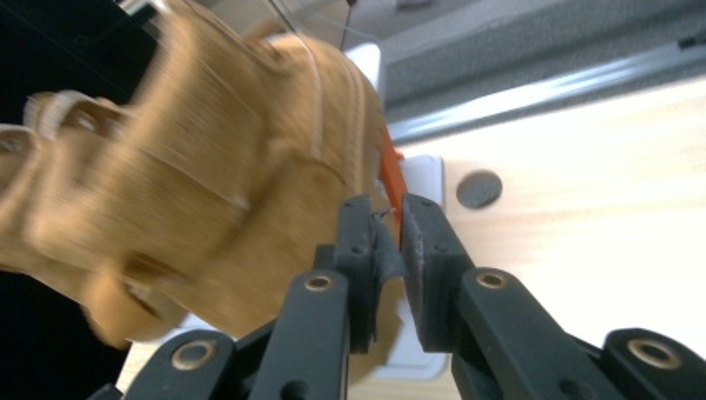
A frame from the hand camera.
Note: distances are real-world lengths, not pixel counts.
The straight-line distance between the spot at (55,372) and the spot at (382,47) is 182.8 cm.
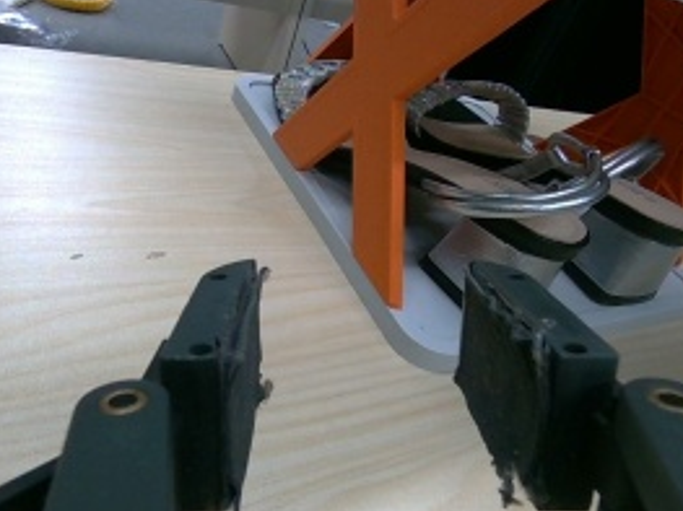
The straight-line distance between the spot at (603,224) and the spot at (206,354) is 28.4 cm.
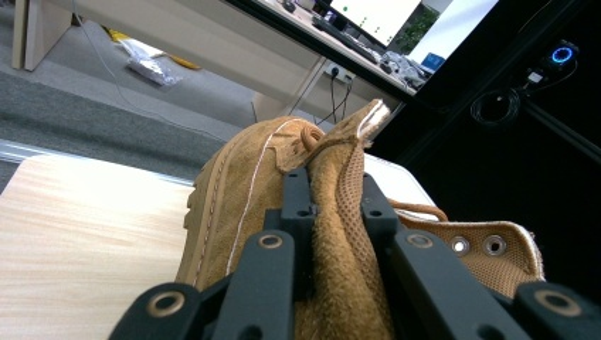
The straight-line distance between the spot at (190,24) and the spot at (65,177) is 118.1 cm.
